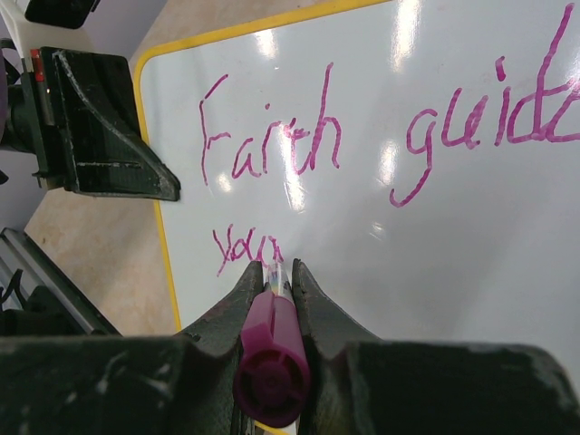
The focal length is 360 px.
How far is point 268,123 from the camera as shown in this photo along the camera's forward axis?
19.9cm

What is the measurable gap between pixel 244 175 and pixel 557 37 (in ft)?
0.522

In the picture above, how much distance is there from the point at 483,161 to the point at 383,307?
8.9 cm

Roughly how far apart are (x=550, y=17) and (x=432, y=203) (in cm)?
8.0

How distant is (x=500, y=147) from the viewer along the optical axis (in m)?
0.145

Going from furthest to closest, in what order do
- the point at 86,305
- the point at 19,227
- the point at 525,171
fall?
the point at 19,227 → the point at 86,305 → the point at 525,171

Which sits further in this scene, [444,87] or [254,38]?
[254,38]

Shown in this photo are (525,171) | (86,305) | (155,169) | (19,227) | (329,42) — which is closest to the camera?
(525,171)

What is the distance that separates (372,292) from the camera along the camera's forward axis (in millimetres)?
193

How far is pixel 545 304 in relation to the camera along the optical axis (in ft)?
0.493

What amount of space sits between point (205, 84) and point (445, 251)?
0.165 m

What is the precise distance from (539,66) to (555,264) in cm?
7.8

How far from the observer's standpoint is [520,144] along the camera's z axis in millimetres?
141

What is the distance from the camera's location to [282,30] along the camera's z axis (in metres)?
0.180

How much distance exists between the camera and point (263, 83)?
194mm

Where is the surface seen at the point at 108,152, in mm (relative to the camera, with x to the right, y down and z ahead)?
(-133, -49, 258)

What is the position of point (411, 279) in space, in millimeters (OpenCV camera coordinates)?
(62, 30, 179)

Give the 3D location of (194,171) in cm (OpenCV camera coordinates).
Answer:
(-6.4, -3.3, 23.9)

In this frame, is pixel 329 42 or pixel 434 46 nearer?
pixel 434 46

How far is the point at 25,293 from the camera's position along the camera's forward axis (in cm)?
52.6

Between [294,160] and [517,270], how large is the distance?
0.391 feet

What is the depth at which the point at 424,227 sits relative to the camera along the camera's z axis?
169mm

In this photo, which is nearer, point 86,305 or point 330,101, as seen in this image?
point 330,101
